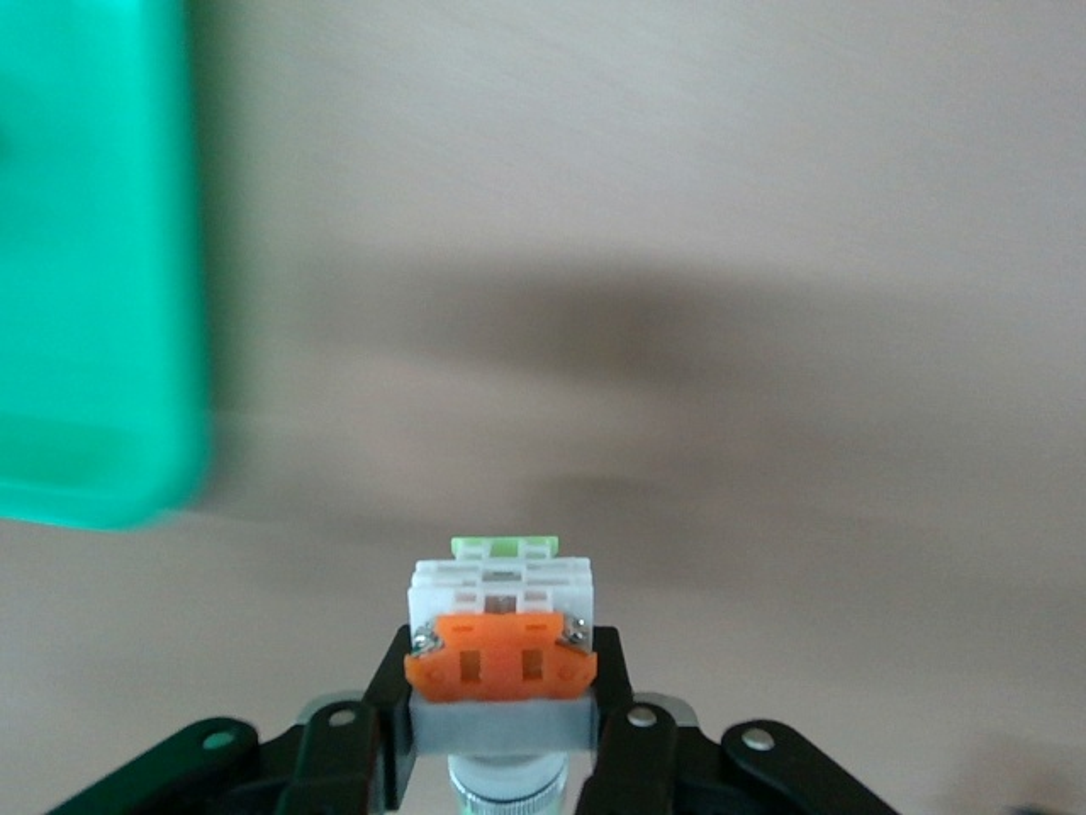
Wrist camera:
the green tray located at (104, 306) distance from lens ... 8.3in
the orange block located at (499, 654) longest dimension ... 1.4in
the orange block located at (499, 654) distance from lens ... 4.9in
